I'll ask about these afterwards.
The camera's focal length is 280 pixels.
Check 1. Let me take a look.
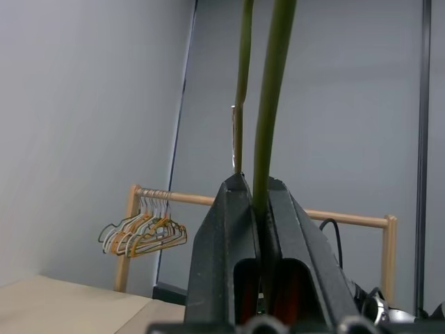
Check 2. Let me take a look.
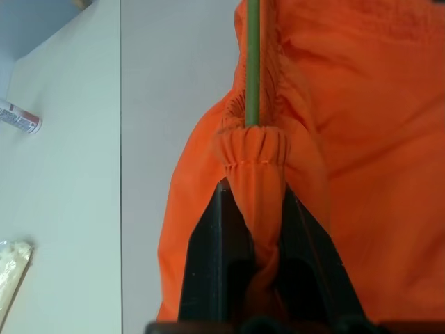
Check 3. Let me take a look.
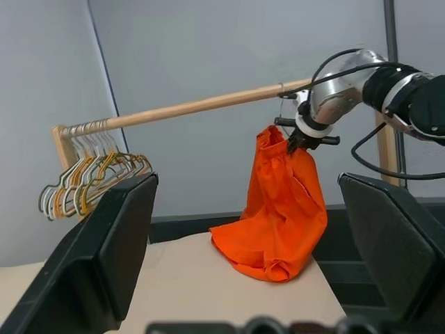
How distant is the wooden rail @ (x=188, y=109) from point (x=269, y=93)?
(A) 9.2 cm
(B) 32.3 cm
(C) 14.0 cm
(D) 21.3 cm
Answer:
D
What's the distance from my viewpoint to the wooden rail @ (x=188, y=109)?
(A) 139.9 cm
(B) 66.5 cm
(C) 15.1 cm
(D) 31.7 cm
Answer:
B
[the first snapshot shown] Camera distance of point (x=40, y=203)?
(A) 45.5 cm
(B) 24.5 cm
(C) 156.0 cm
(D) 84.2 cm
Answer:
D
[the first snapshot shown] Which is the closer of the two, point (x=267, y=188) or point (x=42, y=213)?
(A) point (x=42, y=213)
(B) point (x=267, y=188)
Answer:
B
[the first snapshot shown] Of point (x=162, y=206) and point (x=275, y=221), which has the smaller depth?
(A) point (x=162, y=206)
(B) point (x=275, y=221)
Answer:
B
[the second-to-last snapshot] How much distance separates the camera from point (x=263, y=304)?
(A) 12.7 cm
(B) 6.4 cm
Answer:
B
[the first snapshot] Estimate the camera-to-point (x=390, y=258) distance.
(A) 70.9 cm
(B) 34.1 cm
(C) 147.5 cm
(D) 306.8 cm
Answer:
A
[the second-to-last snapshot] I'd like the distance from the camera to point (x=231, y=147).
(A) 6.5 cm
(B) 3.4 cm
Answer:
A
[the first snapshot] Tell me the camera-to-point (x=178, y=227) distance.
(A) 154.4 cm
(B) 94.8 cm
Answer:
B
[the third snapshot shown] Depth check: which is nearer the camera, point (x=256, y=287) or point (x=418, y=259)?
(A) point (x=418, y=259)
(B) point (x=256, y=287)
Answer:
A
